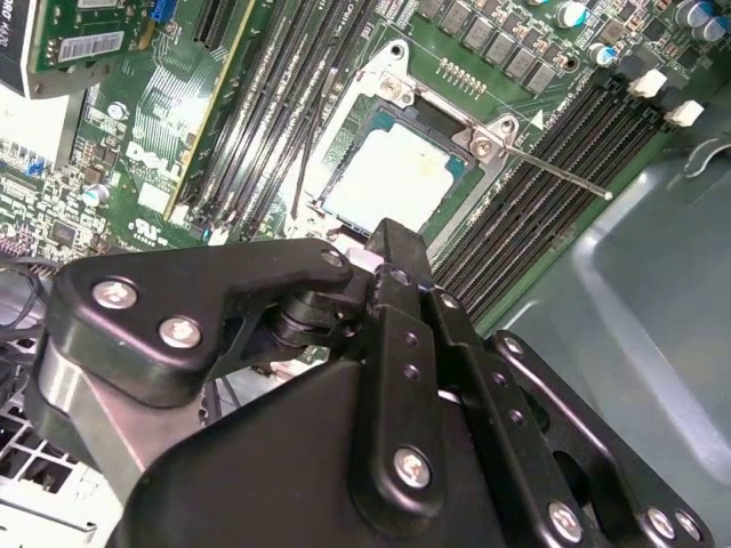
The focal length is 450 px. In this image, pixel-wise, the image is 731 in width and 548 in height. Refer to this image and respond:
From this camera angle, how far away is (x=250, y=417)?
0.222 feet

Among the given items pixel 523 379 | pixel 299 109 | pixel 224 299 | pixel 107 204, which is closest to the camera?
pixel 224 299

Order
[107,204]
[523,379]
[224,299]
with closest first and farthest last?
1. [224,299]
2. [523,379]
3. [107,204]

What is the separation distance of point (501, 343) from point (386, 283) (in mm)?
35

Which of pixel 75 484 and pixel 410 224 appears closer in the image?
pixel 410 224

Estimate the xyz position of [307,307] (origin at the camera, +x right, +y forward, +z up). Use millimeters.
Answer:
(-13, 109, -9)

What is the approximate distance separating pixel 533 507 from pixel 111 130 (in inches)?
8.66

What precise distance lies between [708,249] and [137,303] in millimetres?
180

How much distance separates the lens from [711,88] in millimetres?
182

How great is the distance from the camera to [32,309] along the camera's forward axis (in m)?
0.257

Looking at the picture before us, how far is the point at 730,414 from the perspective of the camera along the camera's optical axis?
4.94 inches

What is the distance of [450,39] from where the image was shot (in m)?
0.178

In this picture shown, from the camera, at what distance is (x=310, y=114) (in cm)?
19.5

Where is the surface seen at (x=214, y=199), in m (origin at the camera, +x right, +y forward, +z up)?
(-0.071, 0.214, 0.034)

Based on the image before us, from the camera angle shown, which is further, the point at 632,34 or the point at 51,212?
the point at 51,212

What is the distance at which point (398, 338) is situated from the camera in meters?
0.092

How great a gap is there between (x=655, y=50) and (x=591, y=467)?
16.4 cm

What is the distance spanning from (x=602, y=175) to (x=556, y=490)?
165mm

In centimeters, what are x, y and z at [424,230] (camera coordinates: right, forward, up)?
(2.9, 21.9, 2.0)

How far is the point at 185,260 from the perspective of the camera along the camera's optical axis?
0.087 m

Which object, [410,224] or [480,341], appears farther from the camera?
[410,224]

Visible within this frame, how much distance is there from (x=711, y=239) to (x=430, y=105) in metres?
0.116

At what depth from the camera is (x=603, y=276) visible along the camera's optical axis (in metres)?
0.198
